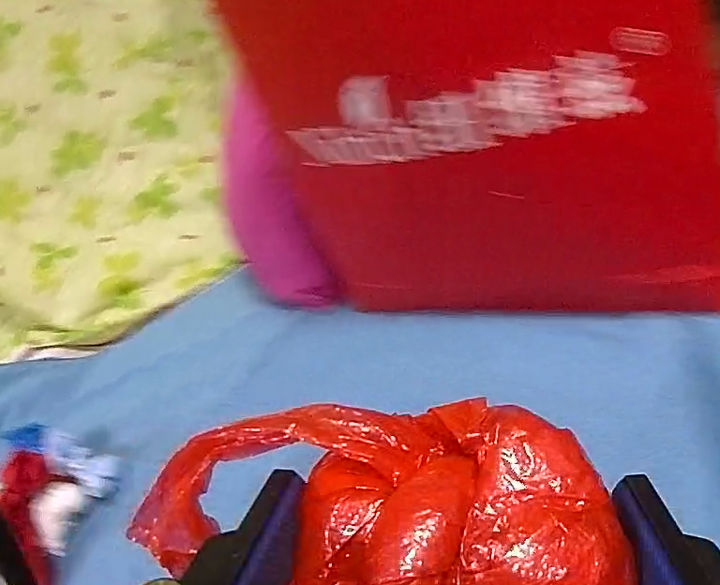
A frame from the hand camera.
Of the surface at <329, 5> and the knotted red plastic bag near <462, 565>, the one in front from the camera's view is the knotted red plastic bag near <462, 565>.
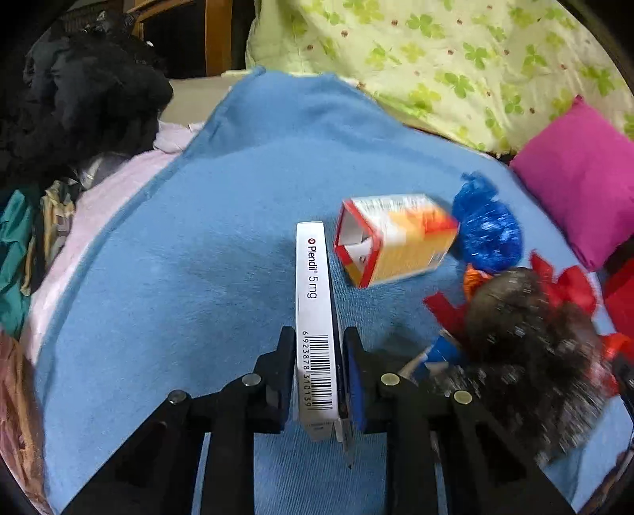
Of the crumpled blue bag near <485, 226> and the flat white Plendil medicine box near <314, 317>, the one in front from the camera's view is the flat white Plendil medicine box.
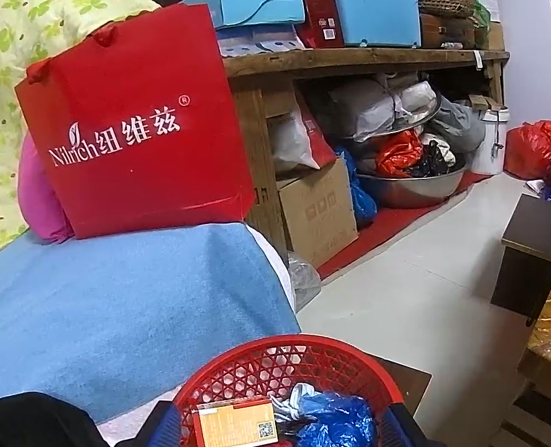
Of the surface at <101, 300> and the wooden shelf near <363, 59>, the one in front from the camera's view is the surface at <101, 300>.
